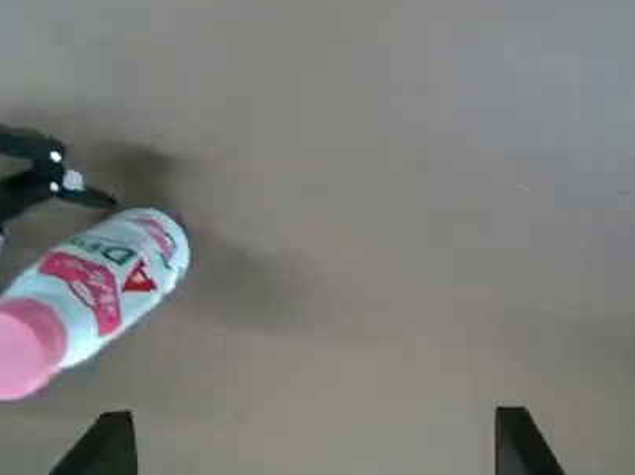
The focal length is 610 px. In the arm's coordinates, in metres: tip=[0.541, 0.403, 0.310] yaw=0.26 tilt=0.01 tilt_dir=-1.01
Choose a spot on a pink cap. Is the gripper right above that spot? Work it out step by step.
Pink cap: at (10, 351)
Going straight down, the gripper lands at: (343, 225)
Gap right in the picture ≈ -0.140 m
Gap up in the picture ≈ -0.022 m
Picture right, in the arm's axes = (cos(yaw), sin(yaw)) = (cos(0.26), sin(0.26)) = (0.966, 0.257)
Picture up, in the arm's axes = (-sin(yaw), cos(yaw)) = (-0.257, 0.966)
Move = gap right * picture right + gap up * picture up = -0.140 * (0.966, 0.257) + (-0.022) * (-0.257, 0.966) = (-0.130, -0.057) m
New position = tip + move = (0.541, 0.403) + (-0.130, -0.057) = (0.411, 0.346) m
Distance to move = sqrt((-0.130)^2 + (-0.057)^2) = 0.142 m
Lined up (within 0.02 m)? 0.142 >= 0.02, so no
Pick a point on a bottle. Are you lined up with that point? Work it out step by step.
Bottle: at (101, 280)
Going straight down, the gripper lands at: (343, 225)
Gap right in the picture ≈ -0.126 m
Gap up in the picture ≈ -0.008 m
Picture right, in the arm's axes = (cos(yaw), sin(yaw)) = (cos(0.26), sin(0.26)) = (0.966, 0.257)
Picture up, in the arm's axes = (-sin(yaw), cos(yaw)) = (-0.257, 0.966)
Move = gap right * picture right + gap up * picture up = -0.126 * (0.966, 0.257) + (-0.008) * (-0.257, 0.966) = (-0.120, -0.040) m
New position = tip + move = (0.541, 0.403) + (-0.120, -0.040) = (0.421, 0.363) m
Distance to move = sqrt((-0.120)^2 + (-0.040)^2) = 0.126 m
Lined up (within 0.02 m)? 0.126 >= 0.02, so no
